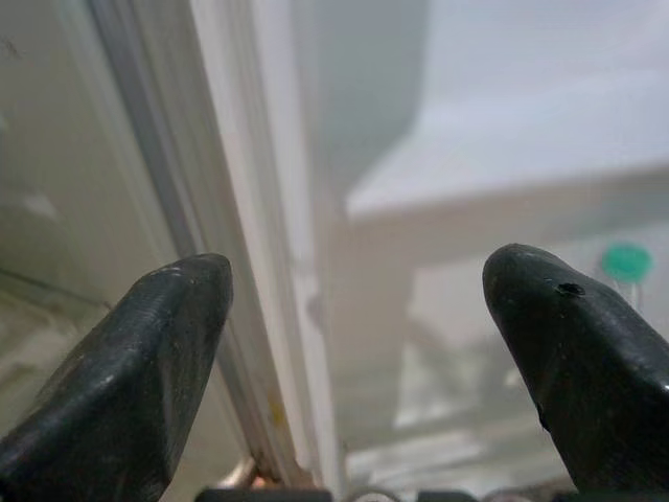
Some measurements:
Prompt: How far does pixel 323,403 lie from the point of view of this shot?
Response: 10.0in

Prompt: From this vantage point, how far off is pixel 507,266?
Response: 3.7in

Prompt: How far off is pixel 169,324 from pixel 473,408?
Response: 16.0in

